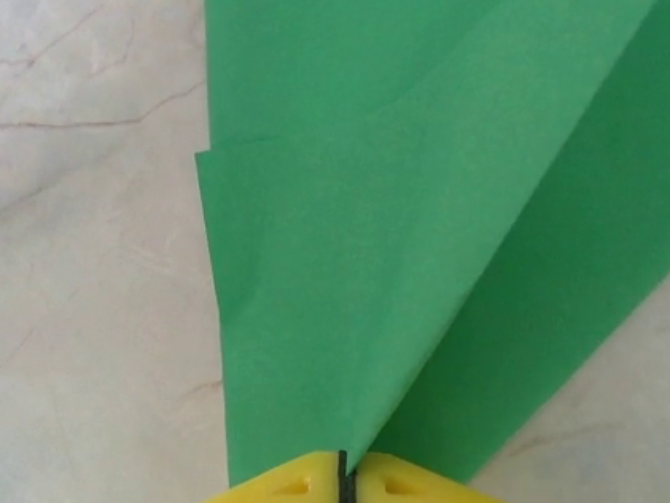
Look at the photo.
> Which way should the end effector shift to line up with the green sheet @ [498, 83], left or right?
right
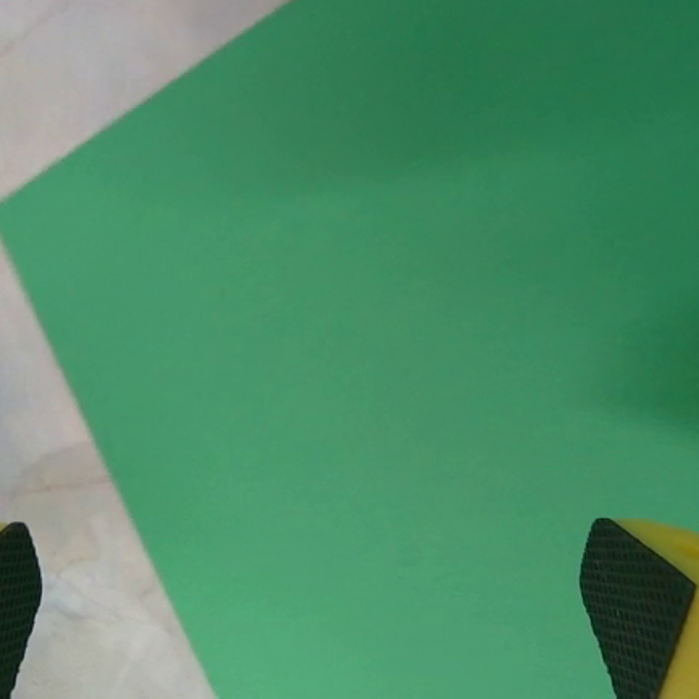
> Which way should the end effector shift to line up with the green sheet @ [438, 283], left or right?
right
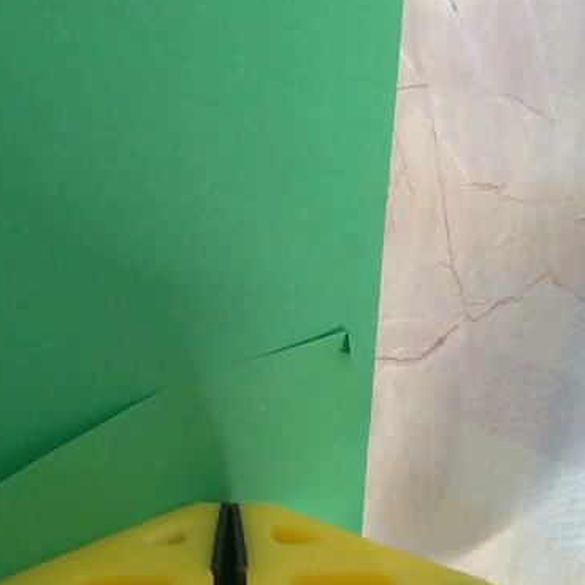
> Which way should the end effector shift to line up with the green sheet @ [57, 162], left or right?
left
